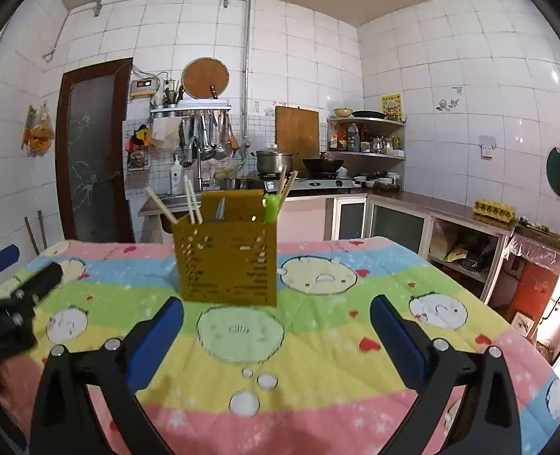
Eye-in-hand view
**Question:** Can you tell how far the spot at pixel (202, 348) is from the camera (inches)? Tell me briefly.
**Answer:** Depth: 9.3 inches.

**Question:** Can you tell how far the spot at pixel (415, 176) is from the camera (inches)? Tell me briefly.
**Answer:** Depth: 69.4 inches.

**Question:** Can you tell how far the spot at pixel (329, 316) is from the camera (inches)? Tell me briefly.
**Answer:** Depth: 11.7 inches.

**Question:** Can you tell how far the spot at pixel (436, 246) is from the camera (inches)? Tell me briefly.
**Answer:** Depth: 47.4 inches.

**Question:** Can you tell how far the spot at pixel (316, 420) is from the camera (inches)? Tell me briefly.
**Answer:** Depth: 5.8 inches.

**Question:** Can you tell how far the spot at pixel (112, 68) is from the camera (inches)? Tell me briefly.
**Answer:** Depth: 41.1 inches.

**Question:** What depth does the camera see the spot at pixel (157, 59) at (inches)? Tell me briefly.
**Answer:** 47.0 inches.

